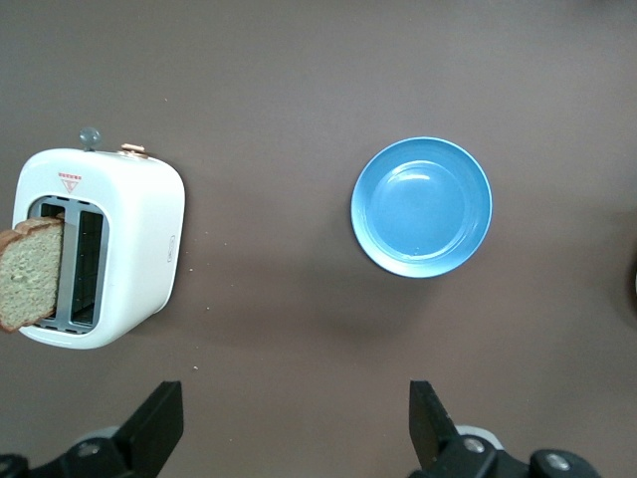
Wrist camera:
The bread: left or right of the hand? Reply in plain English.
To center on the bread, the arm must translate left.

distance left right from fingers to the white toaster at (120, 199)? Use mm. Reply in plain English.
I need to move sideways to line up with the white toaster, and the move is 203 millimeters left.

How far are the pincers' tips from the blue plate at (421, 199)? Use mm. Reply in plain English.
The distance separating the blue plate from the fingertips is 440 millimeters.

Along the tool's pointing axis, how far past the tip is the bread? Use mm. Reply in plain English.
The gripper's remaining advance to be level with the bread is 216 millimeters.

After going 100 millimeters forward, am I still short of the white toaster? Yes or no?
yes

